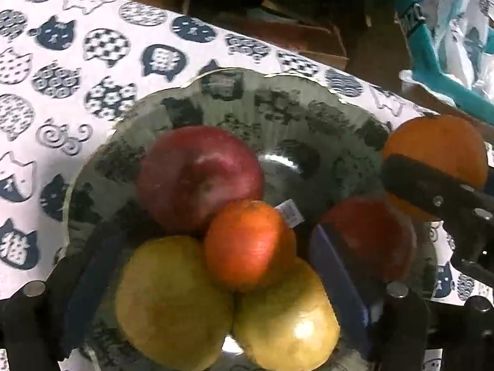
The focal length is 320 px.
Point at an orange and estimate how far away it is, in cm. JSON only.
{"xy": [249, 243], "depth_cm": 13.3}
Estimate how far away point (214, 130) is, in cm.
18.2
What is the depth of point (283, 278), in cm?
15.1
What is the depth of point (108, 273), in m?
0.098
